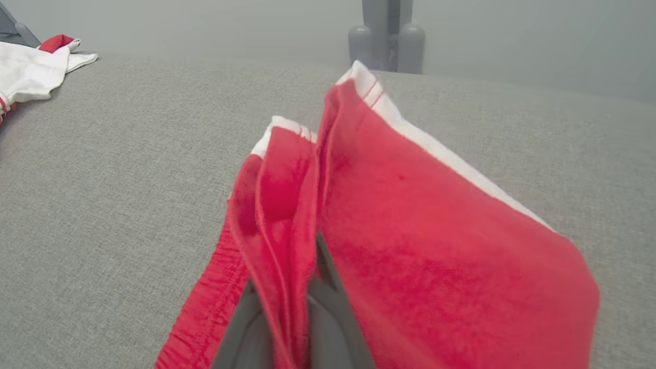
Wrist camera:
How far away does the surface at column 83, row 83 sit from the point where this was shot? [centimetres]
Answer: That's 35.0 cm.
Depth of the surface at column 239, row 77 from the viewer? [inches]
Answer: 12.5 in from the camera.
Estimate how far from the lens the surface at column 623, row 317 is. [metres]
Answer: Depth: 0.164 m.
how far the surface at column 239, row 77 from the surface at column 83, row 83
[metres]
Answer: About 0.186 m apart.
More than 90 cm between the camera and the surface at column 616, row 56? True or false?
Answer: false
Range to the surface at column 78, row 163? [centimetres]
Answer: About 26.2 cm from the camera.
